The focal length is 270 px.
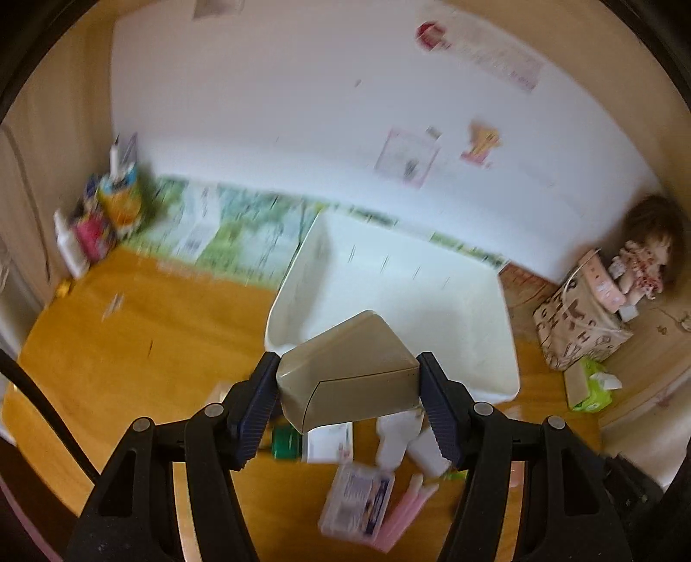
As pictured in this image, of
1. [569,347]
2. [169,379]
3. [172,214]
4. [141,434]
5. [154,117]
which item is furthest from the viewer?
[172,214]

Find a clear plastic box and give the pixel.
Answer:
(359,502)

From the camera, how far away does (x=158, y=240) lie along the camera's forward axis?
39.9 cm

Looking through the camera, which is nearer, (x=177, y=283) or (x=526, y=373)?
(x=177, y=283)

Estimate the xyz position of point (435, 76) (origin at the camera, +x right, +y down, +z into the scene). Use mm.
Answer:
(109, -259, 234)

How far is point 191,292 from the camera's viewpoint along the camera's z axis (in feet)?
1.155

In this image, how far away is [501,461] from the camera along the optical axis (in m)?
0.047

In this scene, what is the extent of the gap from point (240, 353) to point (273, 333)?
0.239 feet

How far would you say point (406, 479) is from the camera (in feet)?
0.825

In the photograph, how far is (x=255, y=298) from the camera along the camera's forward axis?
0.374 meters

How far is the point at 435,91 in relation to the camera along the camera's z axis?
0.248 meters

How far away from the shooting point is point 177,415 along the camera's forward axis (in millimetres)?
240

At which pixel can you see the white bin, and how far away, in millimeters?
(415, 281), 464 millimeters

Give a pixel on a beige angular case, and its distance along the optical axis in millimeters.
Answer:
(350,372), 98 millimeters

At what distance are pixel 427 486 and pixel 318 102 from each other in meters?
0.489

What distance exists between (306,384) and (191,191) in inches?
17.73

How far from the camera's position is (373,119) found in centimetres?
29.2

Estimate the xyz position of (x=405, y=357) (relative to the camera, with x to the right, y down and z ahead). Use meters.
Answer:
(0.024, 0.028, 0.104)

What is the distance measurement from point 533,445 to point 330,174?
0.379 meters

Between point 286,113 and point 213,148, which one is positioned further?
point 213,148

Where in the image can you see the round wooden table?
(130,346)
